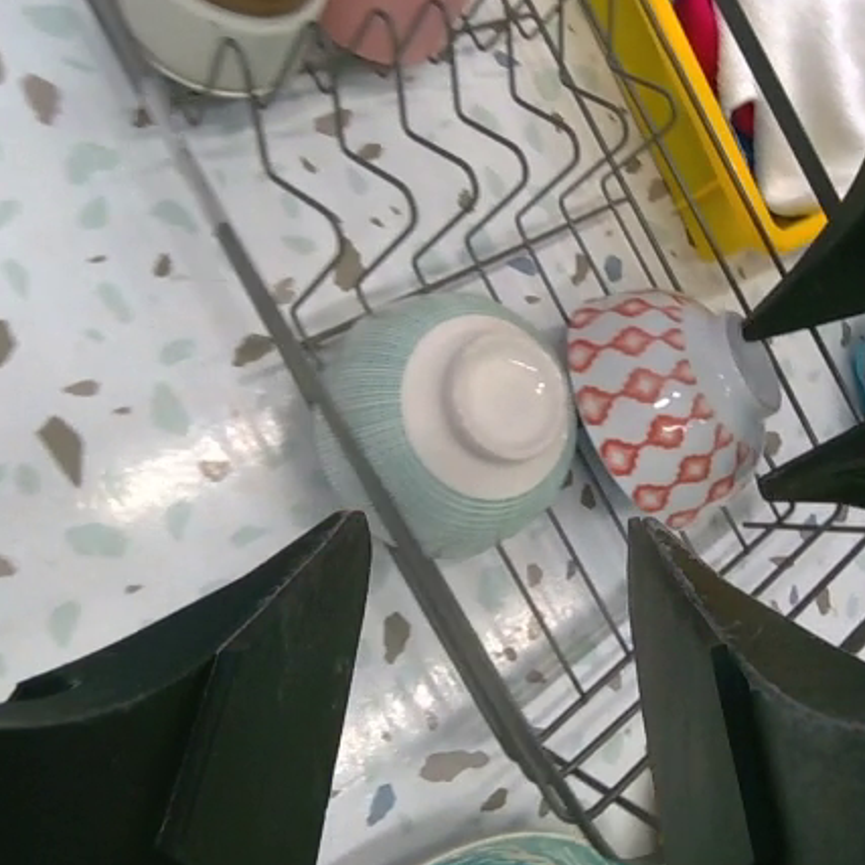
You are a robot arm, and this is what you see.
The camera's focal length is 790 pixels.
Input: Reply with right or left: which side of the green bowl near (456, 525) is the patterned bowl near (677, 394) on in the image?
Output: Right.
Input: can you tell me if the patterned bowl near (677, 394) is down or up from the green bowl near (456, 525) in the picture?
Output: Up.
